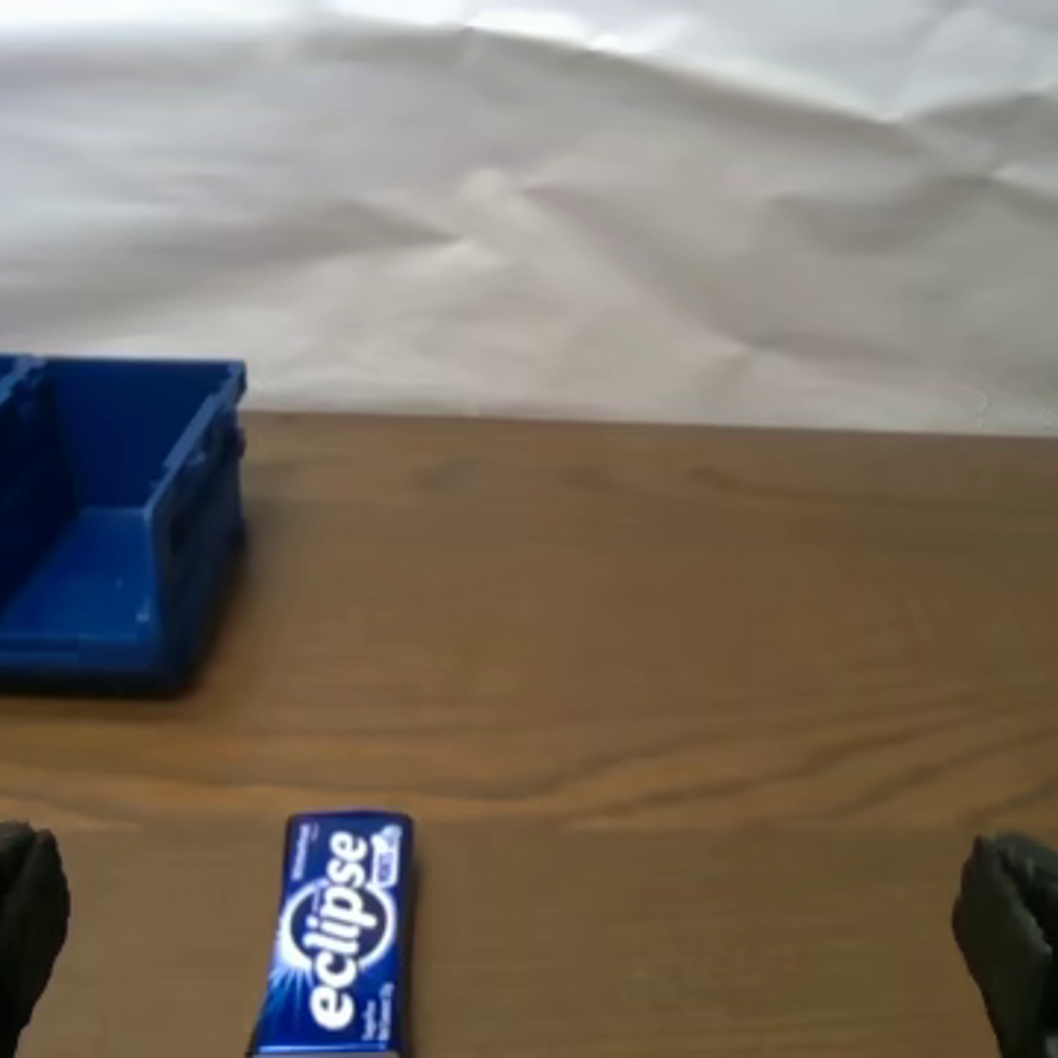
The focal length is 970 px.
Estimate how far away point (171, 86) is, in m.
0.501
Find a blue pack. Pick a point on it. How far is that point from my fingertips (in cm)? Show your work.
Where the fingertips would meet: at (523, 834), depth ≈ 9.9 cm
Blue pack: at (333, 1012), depth ≈ 24.1 cm
Ahead = object depth - fingertip depth = 24.1 - 9.9 = 14.2 cm
Right of the fingertips ≈ -4.7 cm
Down from the fingertips ≈ 8.9 cm
Total distance = sqrt(ahead^2 + right^2 + down^2) = sqrt(14.2^2 + (-4.7)^2 + 8.9^2) = 17.4 cm
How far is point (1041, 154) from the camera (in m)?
0.560
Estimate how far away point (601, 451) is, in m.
0.599
